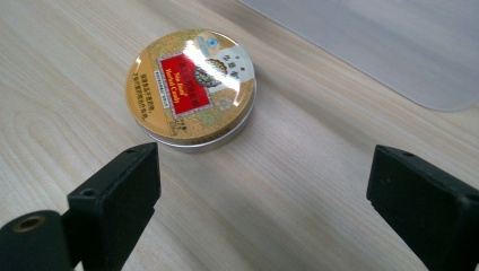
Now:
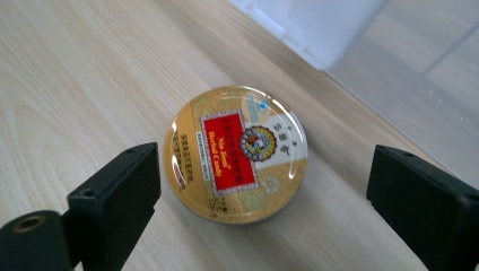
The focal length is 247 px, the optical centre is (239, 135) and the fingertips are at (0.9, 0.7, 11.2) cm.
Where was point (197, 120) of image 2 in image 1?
[154, 61]
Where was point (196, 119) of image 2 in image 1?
[153, 60]
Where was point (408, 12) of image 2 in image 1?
out of view
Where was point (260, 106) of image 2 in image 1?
[210, 43]
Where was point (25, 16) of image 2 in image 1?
out of view
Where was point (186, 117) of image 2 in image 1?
[145, 60]
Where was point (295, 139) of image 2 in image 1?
[243, 65]
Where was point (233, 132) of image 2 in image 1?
[188, 66]
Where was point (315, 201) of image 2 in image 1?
[270, 124]
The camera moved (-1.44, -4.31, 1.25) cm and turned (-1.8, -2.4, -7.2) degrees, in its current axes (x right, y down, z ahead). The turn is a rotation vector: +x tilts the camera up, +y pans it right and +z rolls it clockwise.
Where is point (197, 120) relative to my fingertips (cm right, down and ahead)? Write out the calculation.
In image 1: (154, 61)
Lens distortion: small
With the camera's turn undone = (154, 61) rotated by (1.8, 2.4, 7.2) degrees = (175, 44)
Disparity in y = 44 − 120 = -76 px
Pixels from centre = 44 − 135 = -91 px
Depth = (focal length × move down − pixels from centre × move ahead) ÷ disparity = (247 × (-4.31) − (-91) × 1.25) ÷ (-76) = (-1064.57 − (-113.75)) ÷ (-76) = -950.82 ÷ (-76) = 12.5 cm
Right of the camera = (x − centre x) × depth ÷ focal length = (197 − 239) × 12.5 ÷ 247 = -2.1 cm
Down from the camera = (y − centre y) × depth ÷ focal length = (120 − 135) × 12.5 ÷ 247 = -0.8 cm
From the fingertips = (right, down, depth) − fingertips = (-2.1, -0.8, 12.5) − (0.9, 0.7, 11.2) = (-3.0, -1.5, 1.3) cm
If I closed now, would that point be between the fingertips? no
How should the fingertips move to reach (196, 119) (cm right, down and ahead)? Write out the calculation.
In image 1: (153, 60)
Lens distortion: small
With the camera's turn undone = (153, 60) rotated by (1.8, 2.4, 7.2) degrees = (174, 43)
Disparity in y = 43 − 119 = -76 px
Pixels from centre = 43 − 135 = -92 px
Depth = (focal length × move down − pixels from centre × move ahead) ÷ disparity = (247 × (-4.31) − (-92) × 1.25) ÷ (-76) = (-1064.57 − (-115)) ÷ (-76) = -949.57 ÷ (-76) = 12.5 cm
Right of the camera = (x − centre x) × depth ÷ focal length = (196 − 239) × 12.5 ÷ 247 = -2.2 cm
Down from the camera = (y − centre y) × depth ÷ focal length = (119 − 135) × 12.5 ÷ 247 = -0.8 cm
From the fingertips = (right, down, depth) − fingertips = (-2.2, -0.8, 12.5) − (0.9, 0.7, 11.2) = (-3.1, -1.5, 1.3) cm
If I closed now, would that point be between the fingertips? no
